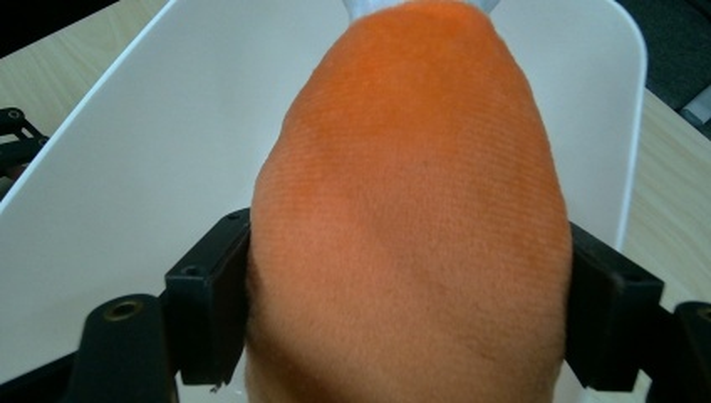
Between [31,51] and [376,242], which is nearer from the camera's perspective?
[376,242]

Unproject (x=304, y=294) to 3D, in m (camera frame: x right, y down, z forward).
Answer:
(-0.009, 0.017, 0.069)

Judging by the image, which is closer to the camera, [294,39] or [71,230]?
[71,230]

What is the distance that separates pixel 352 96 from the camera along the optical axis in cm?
7.2

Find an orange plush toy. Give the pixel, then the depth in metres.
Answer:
(411, 220), 0.066 metres

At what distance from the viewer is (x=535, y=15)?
189 mm

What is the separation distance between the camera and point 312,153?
0.07 meters

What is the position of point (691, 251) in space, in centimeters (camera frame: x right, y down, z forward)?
(25.9, 3.7, 27.7)

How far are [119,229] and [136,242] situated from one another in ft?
0.05

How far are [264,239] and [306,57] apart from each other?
211 mm

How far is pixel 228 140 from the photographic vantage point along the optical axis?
236 millimetres

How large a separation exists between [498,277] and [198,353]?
2.26 inches

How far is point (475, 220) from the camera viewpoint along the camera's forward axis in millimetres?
66

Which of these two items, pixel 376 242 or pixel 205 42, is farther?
pixel 205 42

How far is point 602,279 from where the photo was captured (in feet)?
0.22

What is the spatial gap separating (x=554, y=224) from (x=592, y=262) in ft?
0.04

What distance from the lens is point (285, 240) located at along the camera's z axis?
0.07 m

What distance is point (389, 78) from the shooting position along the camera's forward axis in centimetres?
7.2
